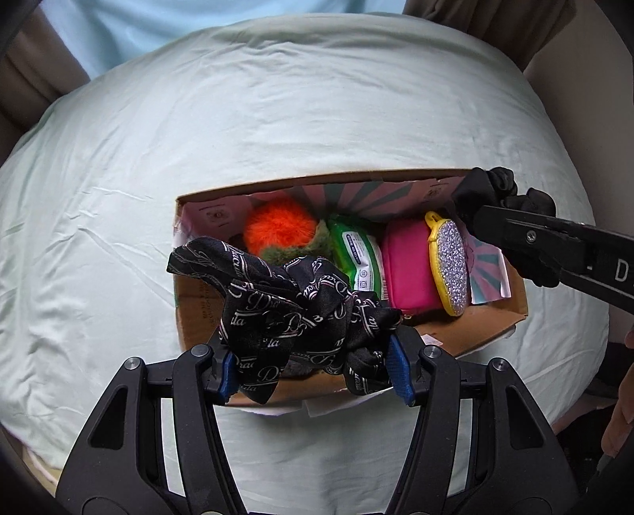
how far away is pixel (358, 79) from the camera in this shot roughly 35.3 centimetres
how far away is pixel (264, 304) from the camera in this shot roughly 7.6 centimetres
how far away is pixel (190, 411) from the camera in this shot roughly 4.5 centimetres
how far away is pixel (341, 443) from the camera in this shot roughly 21.1 centimetres
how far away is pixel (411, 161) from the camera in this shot roughly 31.3 centimetres
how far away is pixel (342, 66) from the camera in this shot roughly 35.9 centimetres
